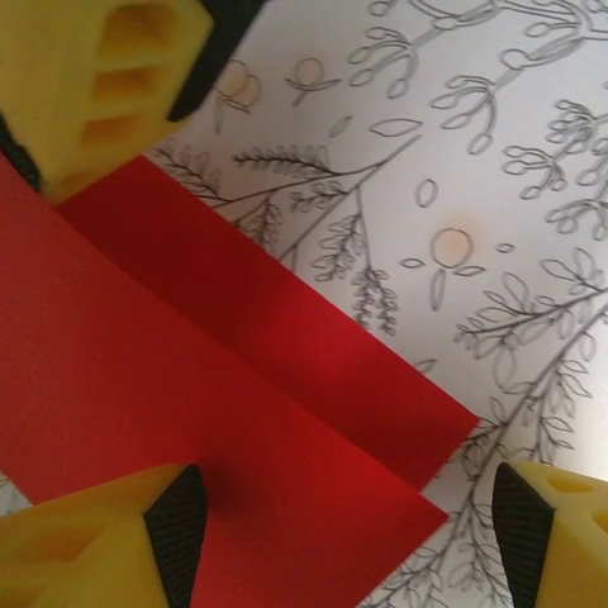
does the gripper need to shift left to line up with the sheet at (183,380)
yes
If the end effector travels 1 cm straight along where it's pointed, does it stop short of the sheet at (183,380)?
yes
